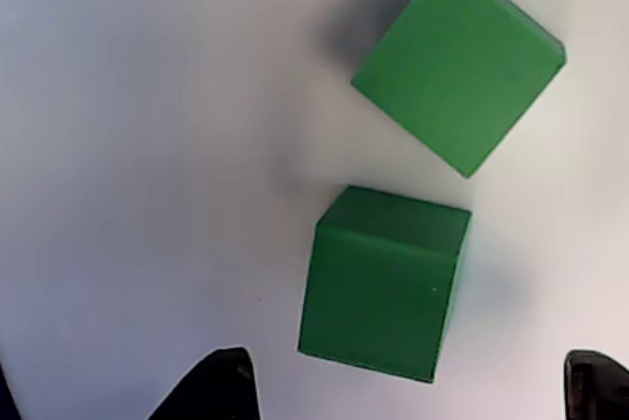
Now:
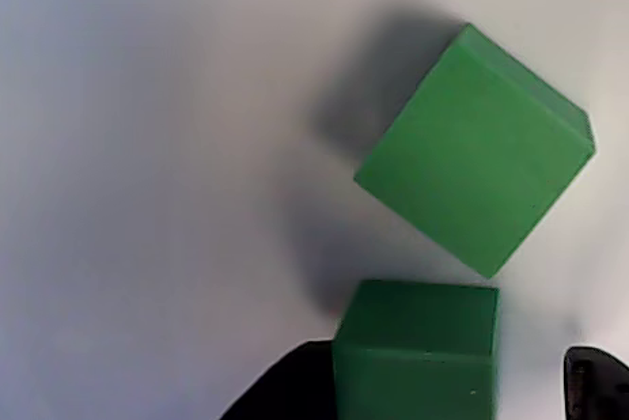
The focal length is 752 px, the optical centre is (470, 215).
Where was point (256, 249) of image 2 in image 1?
[255, 157]
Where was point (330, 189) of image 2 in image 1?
[327, 103]
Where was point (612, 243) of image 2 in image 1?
[582, 165]
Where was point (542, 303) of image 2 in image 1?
[516, 219]
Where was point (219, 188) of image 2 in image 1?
[226, 100]
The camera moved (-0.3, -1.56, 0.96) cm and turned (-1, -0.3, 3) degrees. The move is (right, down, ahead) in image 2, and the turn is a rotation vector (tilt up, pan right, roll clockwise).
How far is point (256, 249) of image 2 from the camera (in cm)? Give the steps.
In image 1: (255, 157)
Lens distortion: too large to triangulate
Depth ≈ 11.5 cm
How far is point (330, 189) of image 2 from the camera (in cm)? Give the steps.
In image 1: (327, 103)
Lens distortion: small
With the camera's turn undone = (327, 103) rotated by (1, 0.3, -3) degrees = (325, 97)
Shift in y = 97 − 189 = -92 px
Pixels from centre = 97 − 215 = -118 px
Depth = (focal length × move down − pixels from centre × move ahead) ÷ shift = (752 × (-1.56) − (-118) × 0.96) ÷ (-92) = (-1173.12 − (-113.28)) ÷ (-92) = -1059.84 ÷ (-92) = 11.5 cm
